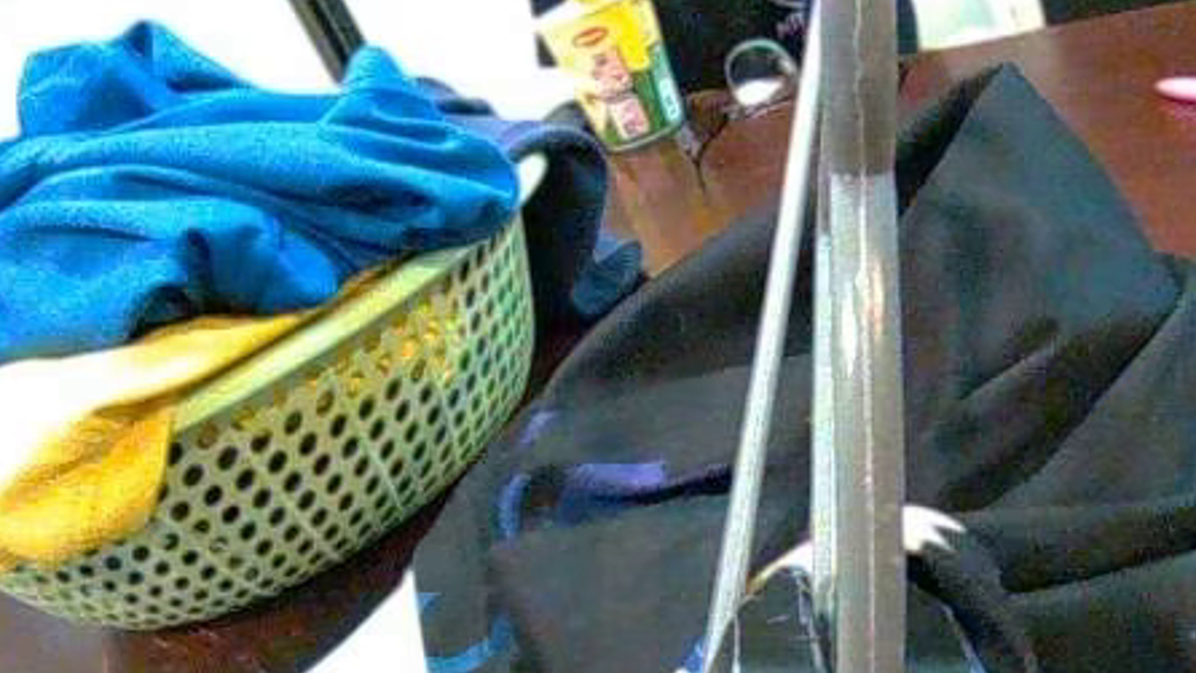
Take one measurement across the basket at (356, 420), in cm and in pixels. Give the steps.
Real span ≈ 19.3 cm
Opposite edges: (44, 610), (533, 314)
Apparent span = √((533 - 44)² + (610 - 314)²) = 572 px
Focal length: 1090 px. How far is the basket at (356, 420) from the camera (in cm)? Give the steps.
Depth = focal length × real span / apparent span = 1090 × 19.3 / 572 = 36.8 cm
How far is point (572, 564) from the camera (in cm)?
20.8
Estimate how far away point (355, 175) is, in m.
0.324
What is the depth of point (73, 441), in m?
0.281
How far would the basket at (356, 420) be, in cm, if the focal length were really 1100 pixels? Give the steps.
Depth = focal length × real span / apparent span = 1100 × 19.3 / 572 = 37.1 cm
